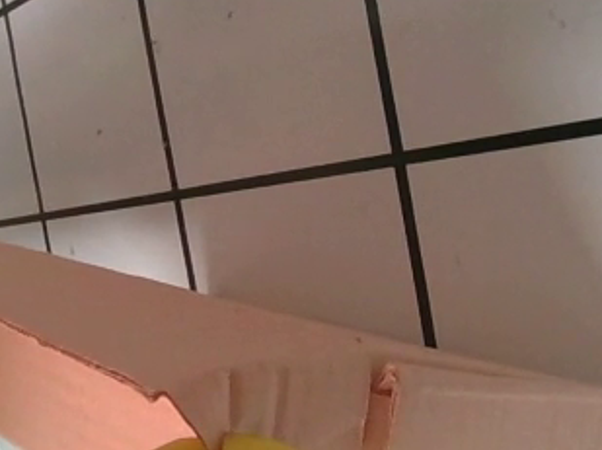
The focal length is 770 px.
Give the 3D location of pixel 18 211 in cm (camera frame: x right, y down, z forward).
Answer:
(-14.1, -0.7, 37.0)

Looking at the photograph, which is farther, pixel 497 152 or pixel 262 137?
pixel 262 137

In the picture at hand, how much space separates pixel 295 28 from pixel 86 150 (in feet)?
0.416

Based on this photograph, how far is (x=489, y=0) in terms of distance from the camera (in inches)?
7.88

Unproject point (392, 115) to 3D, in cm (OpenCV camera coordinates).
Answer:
(2.6, -3.1, 22.4)

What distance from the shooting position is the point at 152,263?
30.7 cm

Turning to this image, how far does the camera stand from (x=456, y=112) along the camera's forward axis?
212 millimetres

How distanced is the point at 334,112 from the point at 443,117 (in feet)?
0.121

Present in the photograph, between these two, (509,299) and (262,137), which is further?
(262,137)

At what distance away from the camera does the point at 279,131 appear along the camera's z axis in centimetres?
25.2

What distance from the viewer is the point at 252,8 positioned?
0.822 ft

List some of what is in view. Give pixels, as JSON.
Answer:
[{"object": "paper box", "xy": [166, 343]}]

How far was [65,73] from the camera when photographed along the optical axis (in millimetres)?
324

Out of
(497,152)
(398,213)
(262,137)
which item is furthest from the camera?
(262,137)

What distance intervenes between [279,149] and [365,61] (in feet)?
0.143

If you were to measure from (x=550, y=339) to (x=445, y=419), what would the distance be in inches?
3.30

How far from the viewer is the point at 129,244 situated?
0.316 m

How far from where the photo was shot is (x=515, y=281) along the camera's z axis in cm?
21.0
